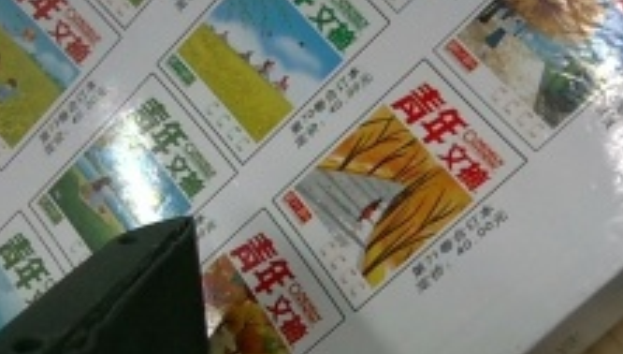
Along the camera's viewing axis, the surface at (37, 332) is 68 millimeters out.
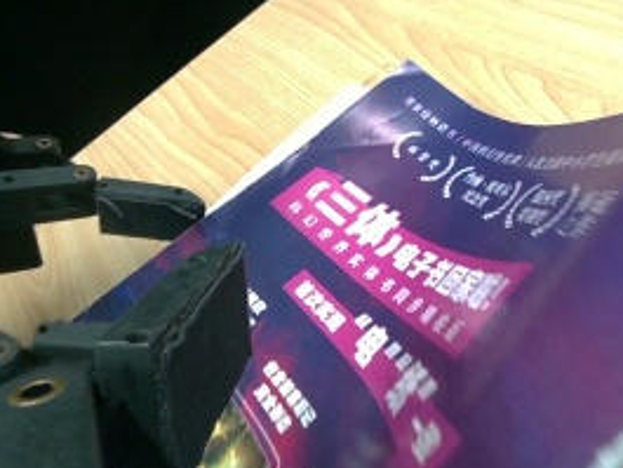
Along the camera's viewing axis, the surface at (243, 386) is 162 millimeters out.
